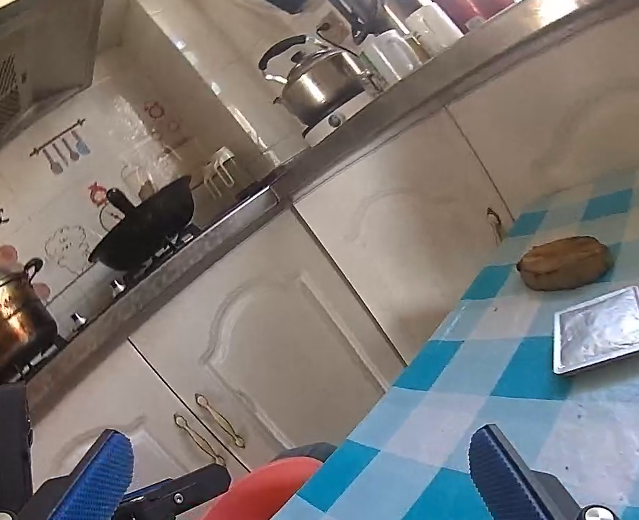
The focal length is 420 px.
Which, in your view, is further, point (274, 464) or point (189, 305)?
point (189, 305)

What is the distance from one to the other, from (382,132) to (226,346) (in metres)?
0.450

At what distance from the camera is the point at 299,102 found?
3.129 ft

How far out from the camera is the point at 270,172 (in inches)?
46.96

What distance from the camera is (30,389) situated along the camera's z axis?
51.4 centimetres

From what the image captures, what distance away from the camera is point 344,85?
90.8 cm

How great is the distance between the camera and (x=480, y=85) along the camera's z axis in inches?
17.78

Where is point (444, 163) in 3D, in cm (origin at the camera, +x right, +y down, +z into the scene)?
(17.4, -13.8, 55.8)

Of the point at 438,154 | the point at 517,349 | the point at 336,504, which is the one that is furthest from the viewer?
the point at 438,154

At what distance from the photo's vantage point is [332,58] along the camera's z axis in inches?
35.43

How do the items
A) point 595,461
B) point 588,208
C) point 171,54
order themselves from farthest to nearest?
point 171,54 > point 588,208 > point 595,461

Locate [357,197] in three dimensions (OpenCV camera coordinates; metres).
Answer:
(0.065, -0.109, 0.716)

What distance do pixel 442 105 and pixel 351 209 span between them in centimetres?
28.4

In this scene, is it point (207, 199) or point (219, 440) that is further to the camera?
point (207, 199)

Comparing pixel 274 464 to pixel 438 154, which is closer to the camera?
pixel 274 464

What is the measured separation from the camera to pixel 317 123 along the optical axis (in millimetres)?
951

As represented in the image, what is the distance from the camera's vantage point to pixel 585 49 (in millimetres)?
335

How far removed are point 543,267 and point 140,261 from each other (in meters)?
0.859

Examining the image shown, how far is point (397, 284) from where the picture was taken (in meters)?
0.780

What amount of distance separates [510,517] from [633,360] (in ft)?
0.535

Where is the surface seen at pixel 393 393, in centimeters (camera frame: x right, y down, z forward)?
(5.9, 10.2, 31.0)

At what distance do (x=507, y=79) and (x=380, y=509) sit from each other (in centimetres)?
45.5

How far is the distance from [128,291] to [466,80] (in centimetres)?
58.8
